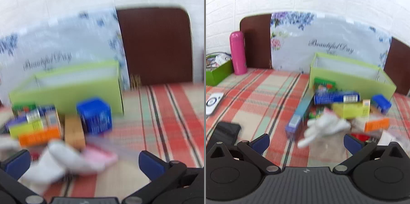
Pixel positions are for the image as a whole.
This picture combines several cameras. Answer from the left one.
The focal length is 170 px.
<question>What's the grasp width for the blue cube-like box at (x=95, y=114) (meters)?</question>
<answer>0.059 m</answer>
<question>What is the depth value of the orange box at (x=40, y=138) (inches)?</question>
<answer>11.2 in</answer>
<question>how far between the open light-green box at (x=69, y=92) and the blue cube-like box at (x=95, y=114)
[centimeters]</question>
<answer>9.1 cm</answer>
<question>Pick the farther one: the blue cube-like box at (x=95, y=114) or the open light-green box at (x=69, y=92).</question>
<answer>The open light-green box</answer>
